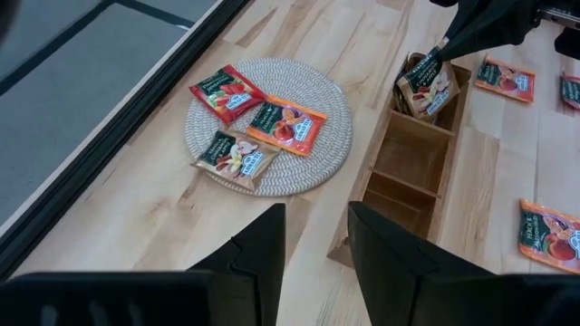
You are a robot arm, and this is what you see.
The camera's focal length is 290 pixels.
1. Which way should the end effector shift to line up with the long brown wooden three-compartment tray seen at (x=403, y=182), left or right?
Should be right.
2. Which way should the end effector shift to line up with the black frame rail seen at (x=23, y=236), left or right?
Should be left.
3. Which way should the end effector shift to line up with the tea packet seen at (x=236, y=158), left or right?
Should be left.
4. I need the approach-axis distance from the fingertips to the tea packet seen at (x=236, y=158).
That'd be 20.2 centimeters.
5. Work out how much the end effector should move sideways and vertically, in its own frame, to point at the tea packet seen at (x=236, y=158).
The in-plane displacement from the gripper axis to the tea packet seen at (x=236, y=158) amounts to 7.0 centimeters left and 4.5 centimeters down.
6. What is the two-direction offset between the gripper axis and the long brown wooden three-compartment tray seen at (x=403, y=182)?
The gripper should go 9.4 centimeters right and 5.2 centimeters down.
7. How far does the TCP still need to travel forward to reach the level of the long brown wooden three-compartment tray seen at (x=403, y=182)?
Close to 15.6 centimeters.
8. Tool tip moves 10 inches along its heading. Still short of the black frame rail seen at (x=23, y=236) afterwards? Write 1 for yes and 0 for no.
0
